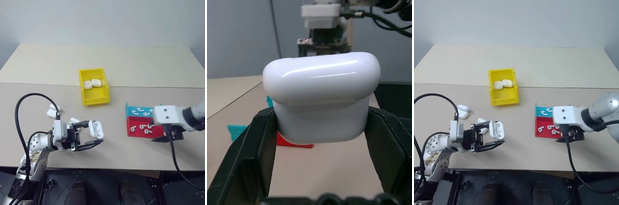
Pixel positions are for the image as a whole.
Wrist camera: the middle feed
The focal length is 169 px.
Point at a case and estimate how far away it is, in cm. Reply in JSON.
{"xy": [320, 96], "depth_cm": 7.1}
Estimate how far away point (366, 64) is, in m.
0.07
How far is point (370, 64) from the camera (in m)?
0.07
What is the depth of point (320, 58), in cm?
7.3
